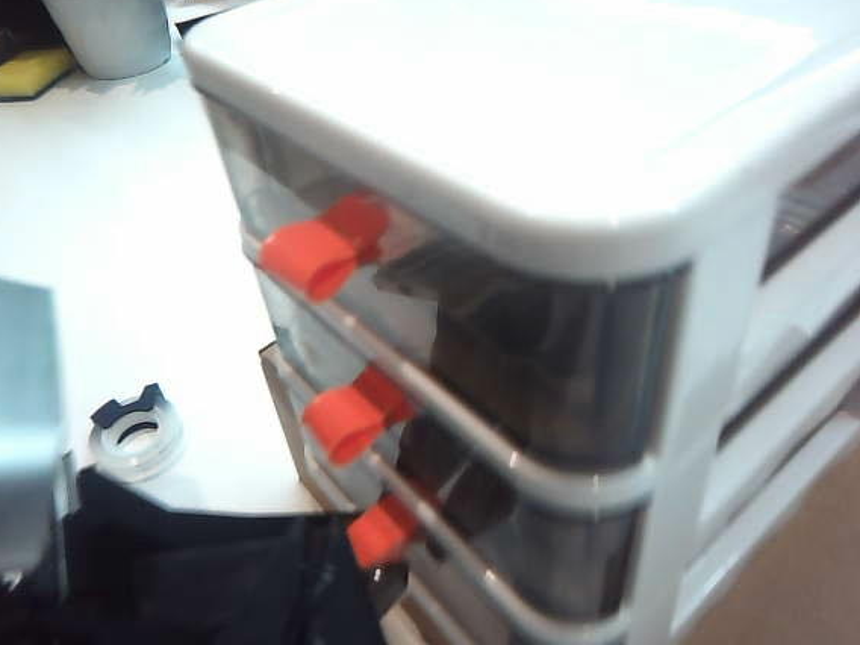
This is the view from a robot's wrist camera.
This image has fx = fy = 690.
The gripper needs to line up with the tape at (x=137, y=432); what side-to-side move does that take? -> Left by 5.5 in.
How far must the jaws travel forward to reach the level of the tape at (x=137, y=432)? -> Roughly 9.0 in.
